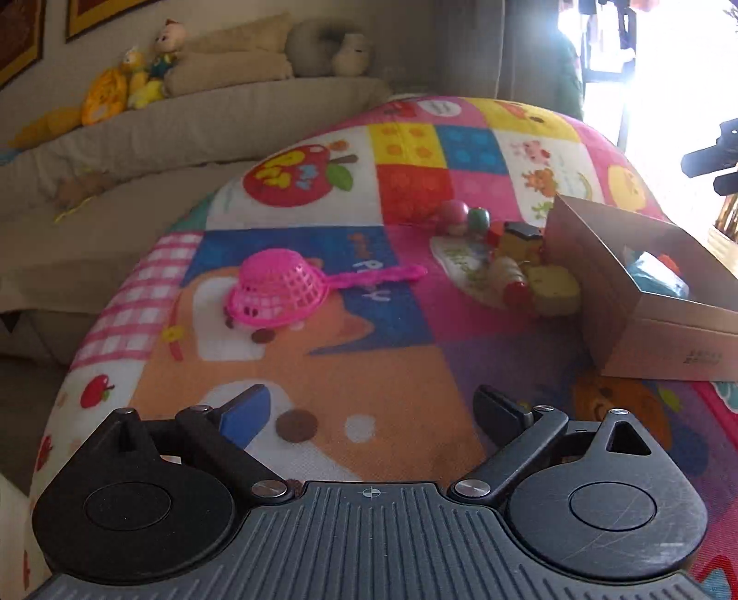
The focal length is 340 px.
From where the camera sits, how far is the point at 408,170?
41.6 centimetres

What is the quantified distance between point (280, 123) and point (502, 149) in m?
0.811

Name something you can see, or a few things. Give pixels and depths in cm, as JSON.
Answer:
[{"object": "box", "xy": [614, 296], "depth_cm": 18.8}, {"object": "mat", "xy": [369, 369], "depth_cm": 20.6}, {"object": "pink strainer", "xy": [277, 289], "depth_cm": 23.6}]

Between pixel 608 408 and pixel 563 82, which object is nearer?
pixel 608 408

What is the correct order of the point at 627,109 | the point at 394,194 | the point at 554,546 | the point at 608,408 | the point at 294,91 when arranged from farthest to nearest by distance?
the point at 627,109
the point at 294,91
the point at 394,194
the point at 608,408
the point at 554,546

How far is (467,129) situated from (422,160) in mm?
119

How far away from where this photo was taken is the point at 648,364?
17.9 centimetres

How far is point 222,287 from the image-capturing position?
0.272 metres

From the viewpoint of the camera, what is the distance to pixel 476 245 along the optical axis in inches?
13.77

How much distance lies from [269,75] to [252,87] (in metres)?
0.072

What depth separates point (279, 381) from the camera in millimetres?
195

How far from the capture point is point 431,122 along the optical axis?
467mm

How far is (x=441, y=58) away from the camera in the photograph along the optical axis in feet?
3.292

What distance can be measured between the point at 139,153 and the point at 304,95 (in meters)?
0.650

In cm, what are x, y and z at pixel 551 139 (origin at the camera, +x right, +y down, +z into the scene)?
(31.3, -28.3, 48.4)

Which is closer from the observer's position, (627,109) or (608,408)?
(608,408)

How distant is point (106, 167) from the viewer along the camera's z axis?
97.0 centimetres

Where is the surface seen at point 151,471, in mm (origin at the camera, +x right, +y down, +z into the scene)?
(-48, 36, 57)
